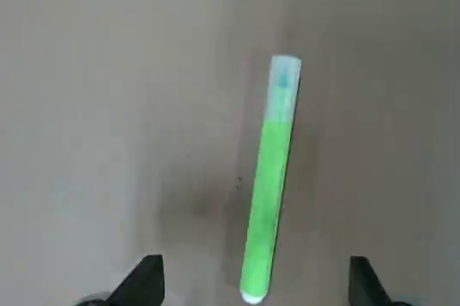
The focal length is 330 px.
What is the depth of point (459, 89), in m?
0.174
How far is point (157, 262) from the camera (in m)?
0.136
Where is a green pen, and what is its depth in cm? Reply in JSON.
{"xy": [270, 181], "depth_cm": 16.9}
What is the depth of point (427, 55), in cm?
17.2
